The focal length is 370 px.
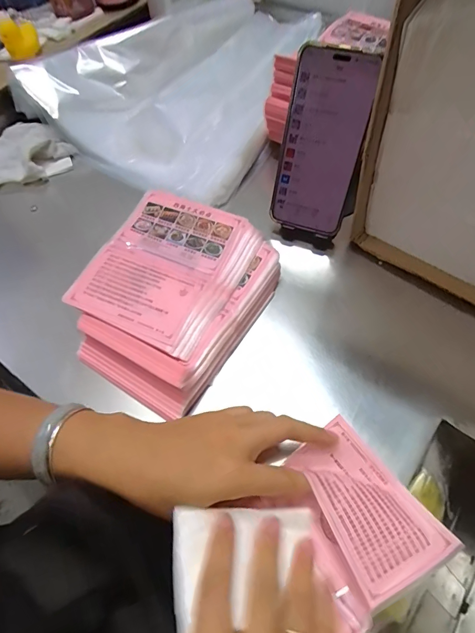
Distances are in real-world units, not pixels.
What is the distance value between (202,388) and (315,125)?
265 mm

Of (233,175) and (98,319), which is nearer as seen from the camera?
(98,319)

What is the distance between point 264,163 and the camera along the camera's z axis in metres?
0.477

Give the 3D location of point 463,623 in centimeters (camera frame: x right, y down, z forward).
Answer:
(22.1, 30.0, 36.5)

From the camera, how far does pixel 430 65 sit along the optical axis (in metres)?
0.250

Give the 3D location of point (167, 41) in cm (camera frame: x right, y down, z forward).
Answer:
(-10.3, -40.2, 54.6)

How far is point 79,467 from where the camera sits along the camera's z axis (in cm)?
24.7

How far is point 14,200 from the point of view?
529mm

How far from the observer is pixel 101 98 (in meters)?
0.519

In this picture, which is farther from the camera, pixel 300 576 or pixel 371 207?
pixel 371 207

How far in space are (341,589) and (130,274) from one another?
0.303 metres

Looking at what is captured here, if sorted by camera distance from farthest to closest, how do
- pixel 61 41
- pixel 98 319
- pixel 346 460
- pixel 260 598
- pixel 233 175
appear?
pixel 61 41 > pixel 233 175 > pixel 98 319 > pixel 346 460 > pixel 260 598

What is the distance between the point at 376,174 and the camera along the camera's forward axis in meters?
0.340

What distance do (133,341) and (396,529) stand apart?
24.5cm

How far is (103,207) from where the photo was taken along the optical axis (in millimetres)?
566

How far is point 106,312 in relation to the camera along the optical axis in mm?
341

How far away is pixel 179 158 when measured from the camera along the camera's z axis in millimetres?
485

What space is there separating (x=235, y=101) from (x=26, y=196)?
318 millimetres

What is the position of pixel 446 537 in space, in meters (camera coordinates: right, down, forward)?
(0.140, 0.147, 0.249)

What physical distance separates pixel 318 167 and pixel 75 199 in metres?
0.357

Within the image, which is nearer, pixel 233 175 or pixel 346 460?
pixel 346 460

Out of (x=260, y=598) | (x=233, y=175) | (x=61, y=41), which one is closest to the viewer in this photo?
(x=260, y=598)

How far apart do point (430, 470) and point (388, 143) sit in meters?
0.274
